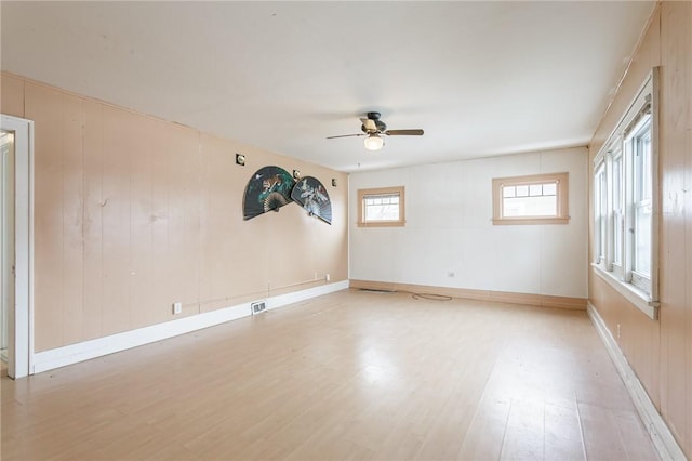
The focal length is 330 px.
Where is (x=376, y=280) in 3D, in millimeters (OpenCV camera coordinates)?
(684, 1116, 7395)

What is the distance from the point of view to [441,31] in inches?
90.7

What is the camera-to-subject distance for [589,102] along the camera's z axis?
11.6ft

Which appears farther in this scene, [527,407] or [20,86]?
[20,86]

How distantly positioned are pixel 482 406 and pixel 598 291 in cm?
309

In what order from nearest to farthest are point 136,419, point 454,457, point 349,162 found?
point 454,457
point 136,419
point 349,162

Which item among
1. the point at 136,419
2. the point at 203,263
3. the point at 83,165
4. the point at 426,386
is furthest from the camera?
the point at 203,263

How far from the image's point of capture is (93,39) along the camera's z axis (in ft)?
7.79

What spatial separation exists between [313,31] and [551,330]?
437 centimetres

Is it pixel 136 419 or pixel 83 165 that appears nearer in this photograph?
pixel 136 419

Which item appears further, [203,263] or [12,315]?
[203,263]

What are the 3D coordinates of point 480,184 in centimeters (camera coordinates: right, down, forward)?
(251, -86, 620)

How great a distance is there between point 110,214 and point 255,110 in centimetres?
192

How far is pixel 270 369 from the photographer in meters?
3.10

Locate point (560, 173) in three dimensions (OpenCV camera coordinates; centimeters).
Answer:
(354, -94, 550)

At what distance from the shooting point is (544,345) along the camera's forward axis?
3709 millimetres

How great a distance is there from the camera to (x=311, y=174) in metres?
6.58

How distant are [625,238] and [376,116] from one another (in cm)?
265

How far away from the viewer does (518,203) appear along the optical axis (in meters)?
5.92

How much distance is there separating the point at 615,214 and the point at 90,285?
5443mm

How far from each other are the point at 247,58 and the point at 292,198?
3.47 m

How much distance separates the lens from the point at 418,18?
2.16 metres

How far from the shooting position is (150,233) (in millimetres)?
3930
